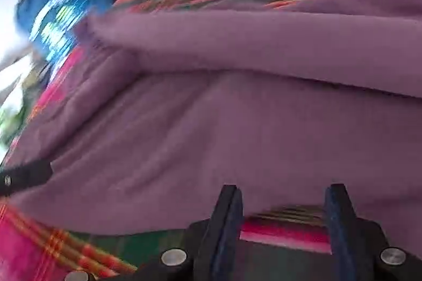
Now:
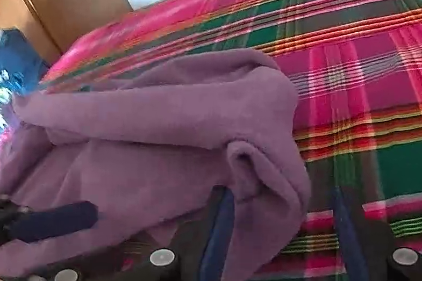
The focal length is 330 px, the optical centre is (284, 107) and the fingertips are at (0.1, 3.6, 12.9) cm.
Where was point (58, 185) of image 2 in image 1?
[169, 124]
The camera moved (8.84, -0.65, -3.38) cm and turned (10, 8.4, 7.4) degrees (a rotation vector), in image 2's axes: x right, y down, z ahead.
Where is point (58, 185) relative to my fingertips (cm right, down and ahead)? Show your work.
Same point in image 1: (169, 124)
Lens distortion: too large to triangulate
Estimated depth ≈ 26.0 cm
Right of the camera ≈ -22.0 cm
Down from the camera ≈ 7.6 cm
From the fingertips = (right, down, depth) - fingertips = (-22.0, 7.6, 26.0) - (0.1, 3.6, 12.9) = (-22.1, 4.0, 13.1) cm
Between the fingers? no
